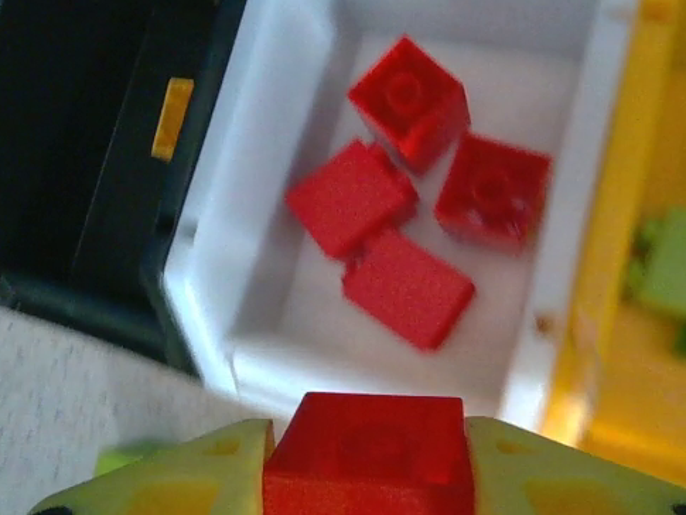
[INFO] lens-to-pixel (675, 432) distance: 0.194 m
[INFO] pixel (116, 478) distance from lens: 0.071 m
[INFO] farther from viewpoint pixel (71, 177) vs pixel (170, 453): Pixel (71, 177)
